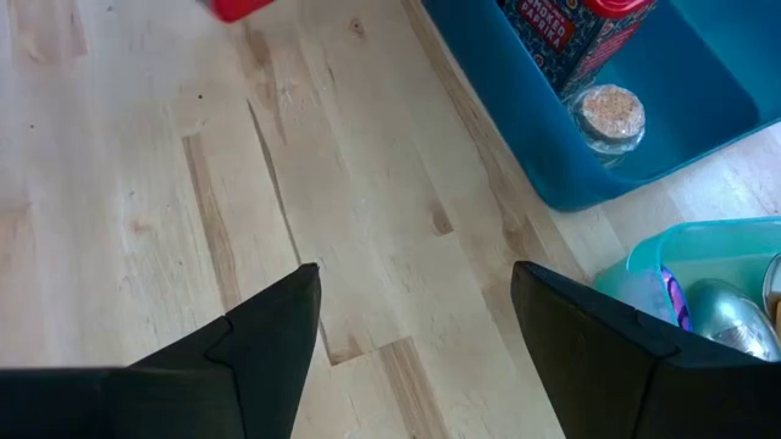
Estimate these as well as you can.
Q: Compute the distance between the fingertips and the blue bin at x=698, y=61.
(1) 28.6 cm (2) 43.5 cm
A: 1
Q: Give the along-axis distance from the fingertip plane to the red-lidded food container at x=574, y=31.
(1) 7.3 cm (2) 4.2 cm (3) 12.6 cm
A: 3
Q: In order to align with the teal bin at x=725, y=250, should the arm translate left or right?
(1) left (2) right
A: 2
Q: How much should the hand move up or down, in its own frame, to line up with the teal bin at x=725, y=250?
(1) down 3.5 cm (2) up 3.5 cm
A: 1
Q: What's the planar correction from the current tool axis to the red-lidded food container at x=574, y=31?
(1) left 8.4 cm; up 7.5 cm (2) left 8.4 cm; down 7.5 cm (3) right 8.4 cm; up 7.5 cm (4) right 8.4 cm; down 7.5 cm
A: 3
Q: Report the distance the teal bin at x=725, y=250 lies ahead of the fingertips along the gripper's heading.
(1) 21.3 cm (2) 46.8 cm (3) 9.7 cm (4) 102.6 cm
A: 3
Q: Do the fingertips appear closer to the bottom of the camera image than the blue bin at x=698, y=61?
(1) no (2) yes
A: 2
